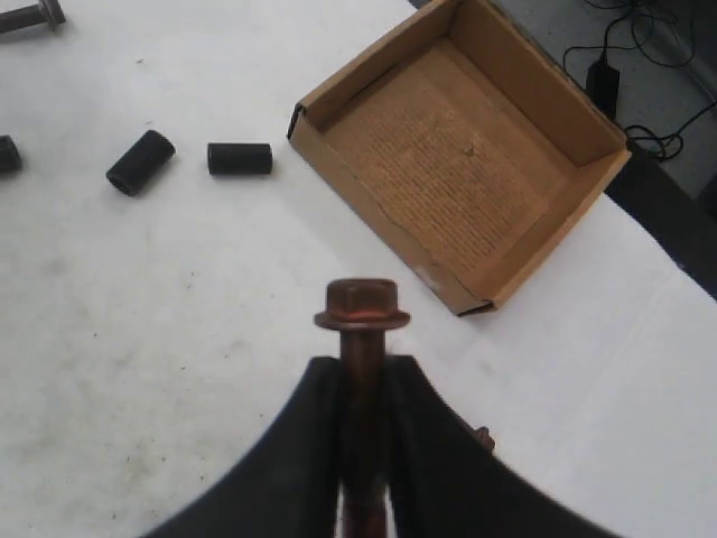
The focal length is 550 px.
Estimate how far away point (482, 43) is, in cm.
37.1
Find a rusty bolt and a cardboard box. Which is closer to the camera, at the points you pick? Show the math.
Rusty bolt: pixel (361, 317), depth ≈ 10.7 cm
Cardboard box: pixel (370, 214), depth ≈ 31.1 cm
Compare the depths: 10.7 < 31.1
Closer to the camera: rusty bolt
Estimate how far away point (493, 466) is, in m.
0.075
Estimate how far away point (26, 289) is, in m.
0.264
